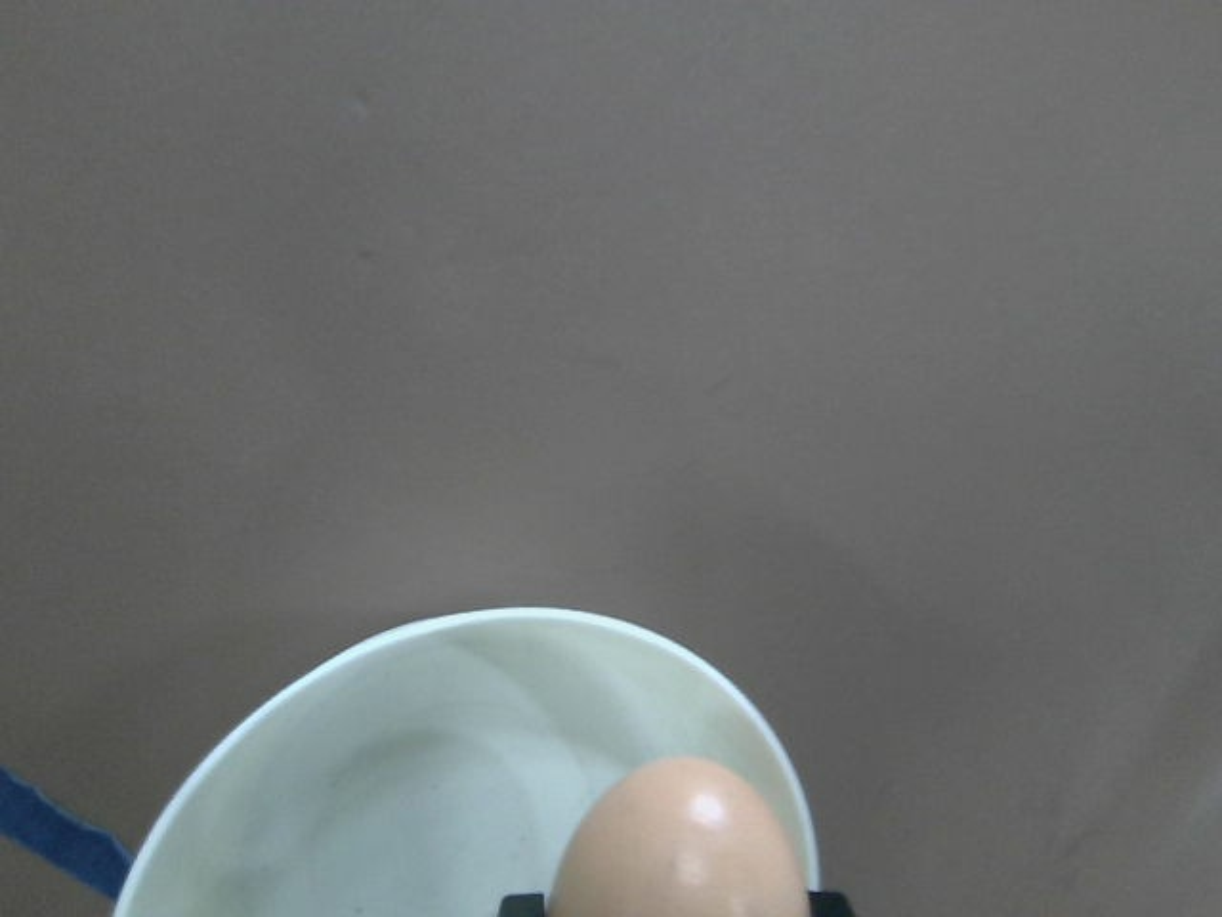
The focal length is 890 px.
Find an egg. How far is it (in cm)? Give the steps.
Pixel: (680, 841)
Endpoints: (573, 836), (787, 836)
Apparent size = 787 - 573 = 214 px
Physical size ≈ 3.8 cm
Distance = focal length * physical size / apparent size = 890 * 3.8 / 214 = 15.8 cm
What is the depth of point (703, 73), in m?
0.200
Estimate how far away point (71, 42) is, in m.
0.161
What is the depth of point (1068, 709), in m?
0.251
